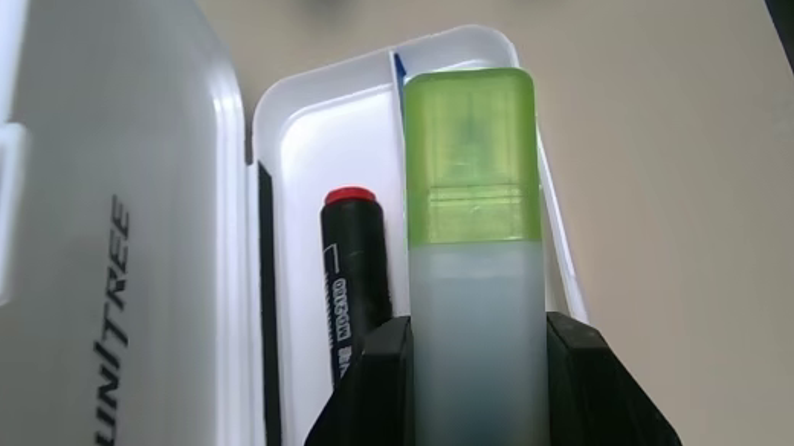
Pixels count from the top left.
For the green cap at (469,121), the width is 0.9 inches.
